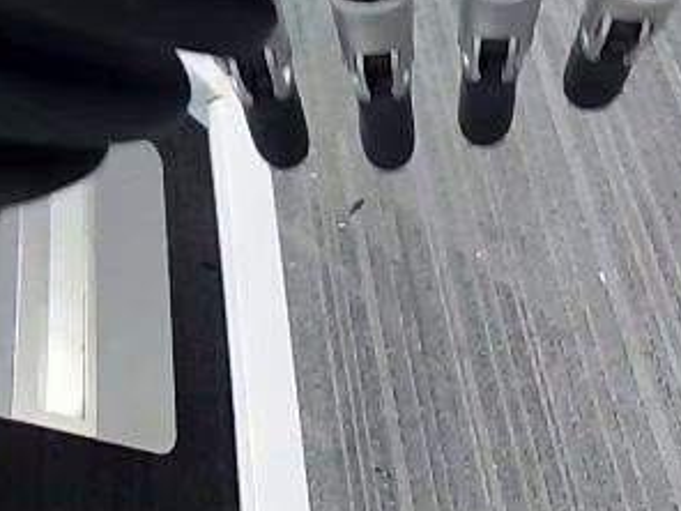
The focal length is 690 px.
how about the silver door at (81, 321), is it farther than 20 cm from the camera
Yes

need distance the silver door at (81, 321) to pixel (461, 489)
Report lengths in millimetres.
Roughly 361 mm

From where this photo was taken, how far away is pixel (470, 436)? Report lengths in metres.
Roughly 0.640 m

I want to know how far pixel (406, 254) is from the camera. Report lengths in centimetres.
Roughly 78.4 cm

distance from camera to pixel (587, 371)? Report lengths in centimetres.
Roughly 61.4 cm

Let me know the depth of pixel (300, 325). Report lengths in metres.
Roughly 0.811 m

